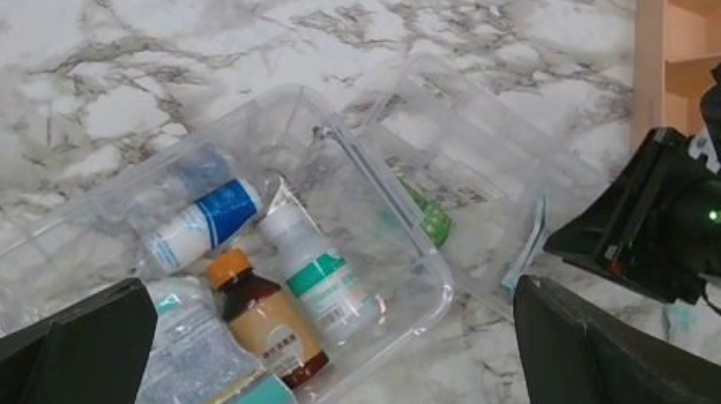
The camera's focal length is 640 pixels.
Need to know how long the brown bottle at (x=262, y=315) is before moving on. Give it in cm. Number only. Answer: 9.8
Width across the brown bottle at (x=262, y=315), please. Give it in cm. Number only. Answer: 4.2
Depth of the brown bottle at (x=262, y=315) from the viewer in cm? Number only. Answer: 41.0
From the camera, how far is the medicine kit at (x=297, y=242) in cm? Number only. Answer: 43.4
